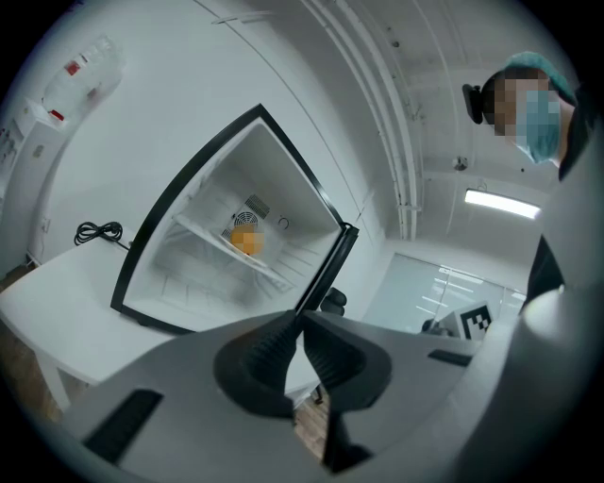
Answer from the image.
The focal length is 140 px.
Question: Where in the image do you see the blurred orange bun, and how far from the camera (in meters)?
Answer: (245, 241), 0.348 m

